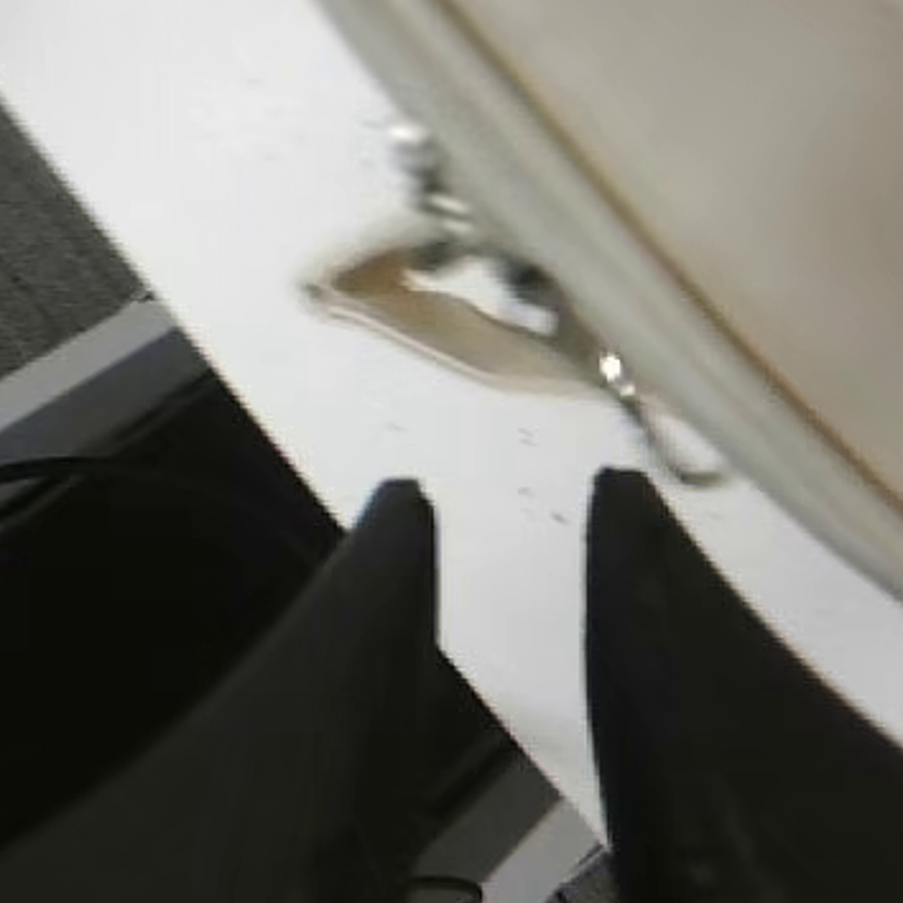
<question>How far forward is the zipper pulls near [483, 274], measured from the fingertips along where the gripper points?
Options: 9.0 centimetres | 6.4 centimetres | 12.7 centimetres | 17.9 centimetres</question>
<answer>12.7 centimetres</answer>
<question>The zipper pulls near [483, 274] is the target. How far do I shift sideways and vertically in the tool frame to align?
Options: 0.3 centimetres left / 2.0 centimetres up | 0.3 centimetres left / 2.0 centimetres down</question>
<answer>0.3 centimetres left / 2.0 centimetres down</answer>
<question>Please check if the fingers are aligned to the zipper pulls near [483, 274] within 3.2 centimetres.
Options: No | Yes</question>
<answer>Yes</answer>
